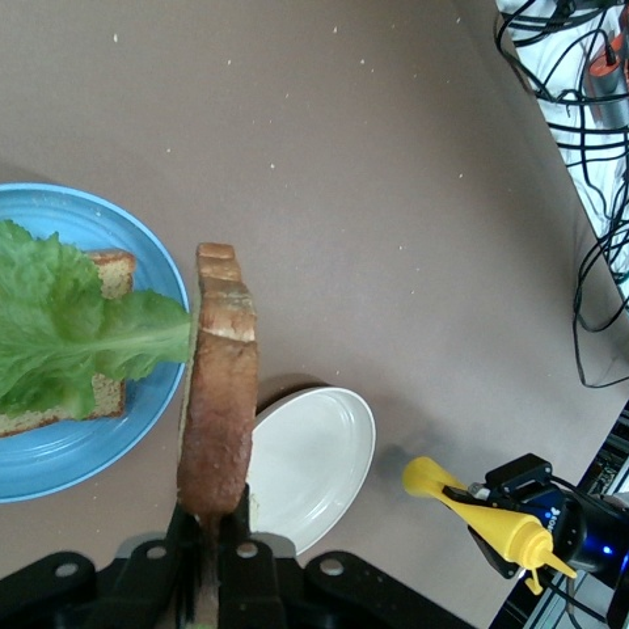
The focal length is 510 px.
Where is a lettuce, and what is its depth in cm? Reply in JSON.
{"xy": [7, 323], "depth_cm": 25.9}
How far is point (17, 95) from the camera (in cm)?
26.9
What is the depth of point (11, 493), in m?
0.325
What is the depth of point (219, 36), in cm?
31.9
